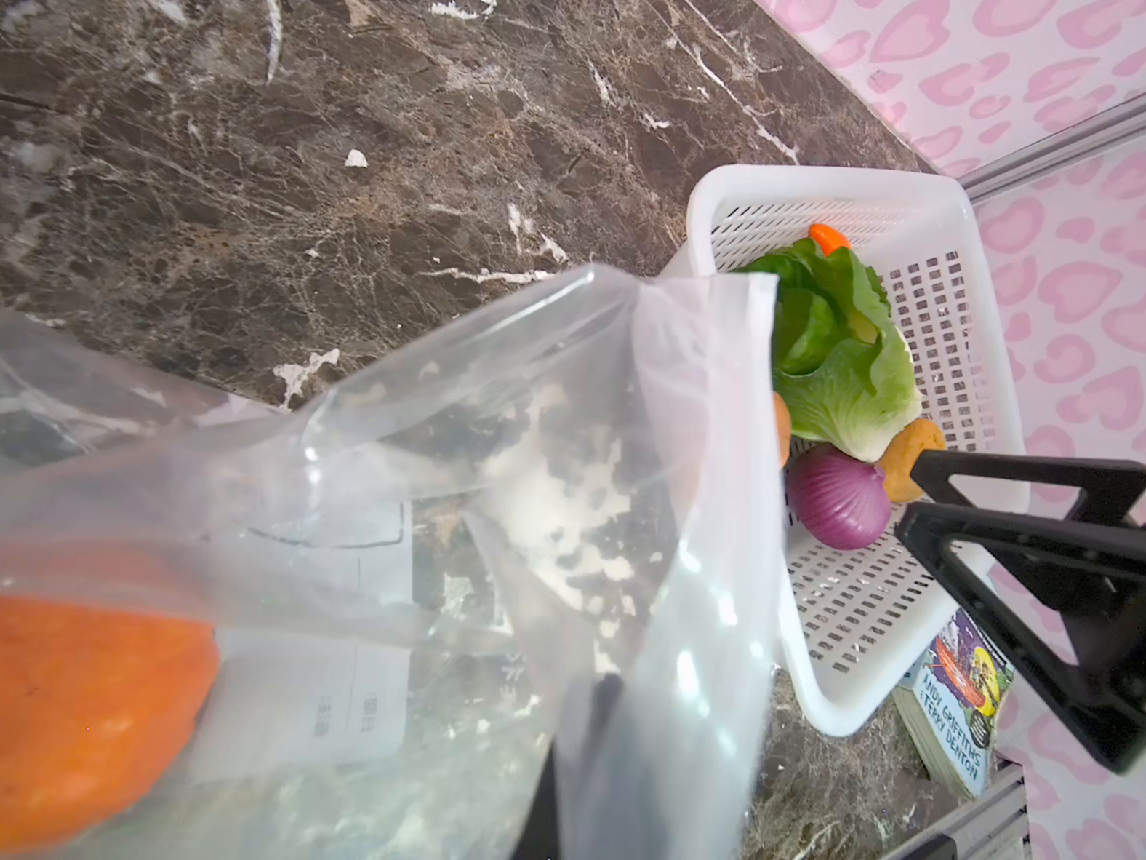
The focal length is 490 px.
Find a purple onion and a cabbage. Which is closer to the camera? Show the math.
Purple onion: pixel (840, 503), depth: about 34.2 cm
Cabbage: pixel (840, 358), depth: about 28.3 cm
Compare the depths: 28.3 < 34.2
Closer: cabbage
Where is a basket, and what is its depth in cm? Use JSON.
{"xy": [864, 610], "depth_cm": 30.7}
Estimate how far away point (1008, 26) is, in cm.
50.2
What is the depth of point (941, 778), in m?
0.47
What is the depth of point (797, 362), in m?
0.28
